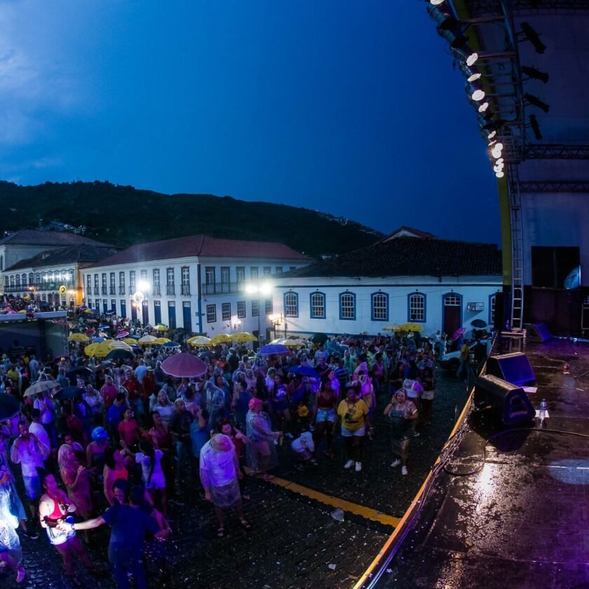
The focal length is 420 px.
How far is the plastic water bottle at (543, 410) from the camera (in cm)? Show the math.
Edge pixels: (541, 400), (544, 424)
Actual size ≈ 31.8 cm
Size in pixels = sqrt((544 - 541)^2 + (424 - 400)^2) = 24 px
Distance = focal length * actual size / size in pixels = 420 * 31.8 / 24 = 556.5 cm
